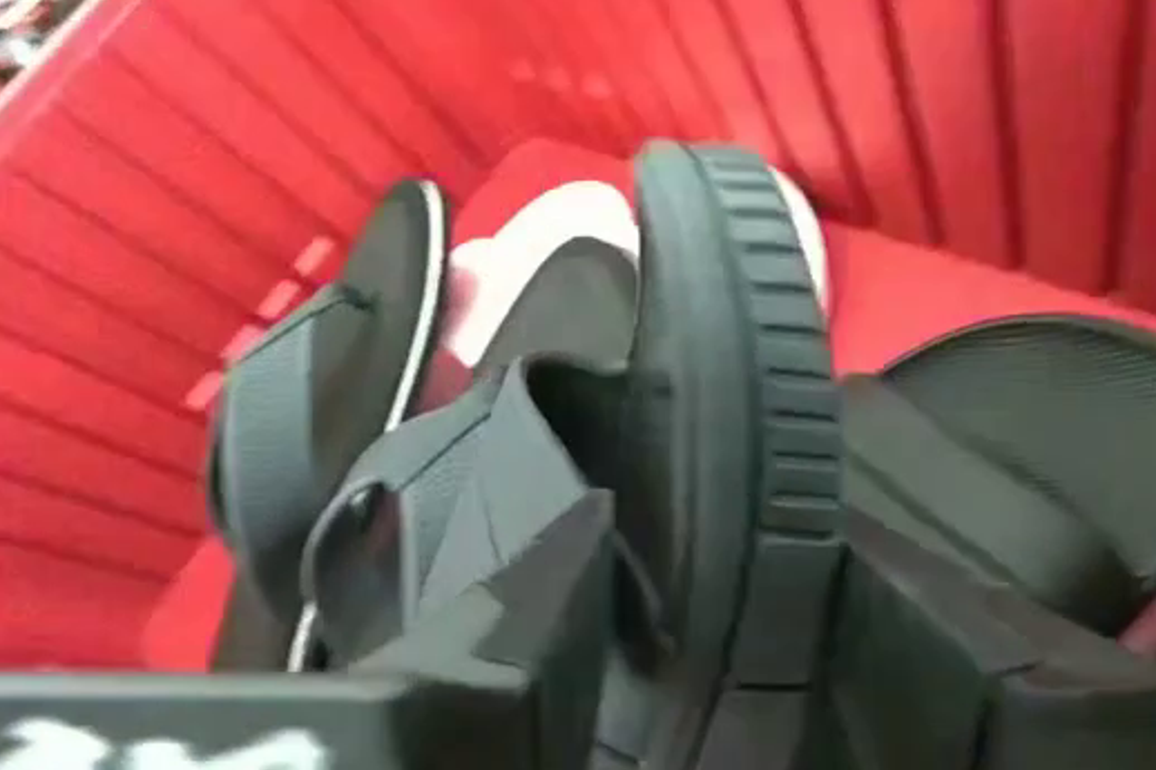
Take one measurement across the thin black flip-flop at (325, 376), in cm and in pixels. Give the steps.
Actual size ≈ 16.2 cm
Edges: (232, 547), (430, 184)
Size in the image = √((430 - 232)² + (547 - 184)²) = 413 px
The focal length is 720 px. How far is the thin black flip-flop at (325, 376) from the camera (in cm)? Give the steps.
Distance = focal length × actual size / size in the image = 720 × 16.2 / 413 = 28.2 cm
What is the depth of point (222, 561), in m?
0.412
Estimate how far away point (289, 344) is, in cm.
27.7
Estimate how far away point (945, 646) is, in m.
0.065
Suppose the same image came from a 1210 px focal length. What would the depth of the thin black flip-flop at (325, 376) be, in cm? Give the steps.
Distance = focal length × actual size / size in the image = 1210 × 16.2 / 413 = 47.5 cm
